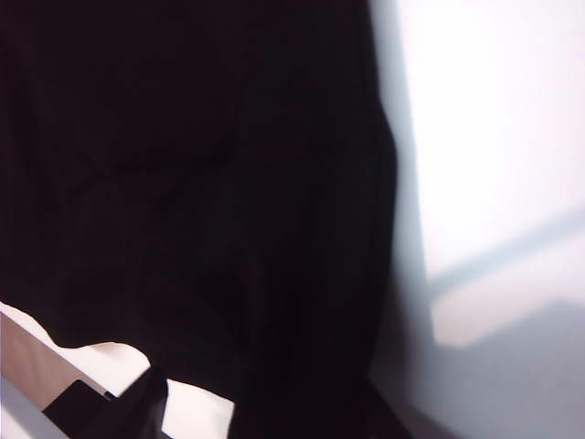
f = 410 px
* **point column 481, row 266 range from camera:** 8.3 centimetres
* **point column 499, row 363 z-depth:** 8.5 centimetres
* **range point column 481, row 266 to point column 432, row 235:** 1.1 centimetres
* **point column 570, row 64 vs point column 432, row 235 nearer camera:** point column 570, row 64
* **sensor-to-point column 572, row 308 distance:** 7.5 centimetres
* **real distance point column 572, row 308 to point column 499, row 363:** 1.9 centimetres
* **depth reading for point column 556, row 186:** 7.2 centimetres
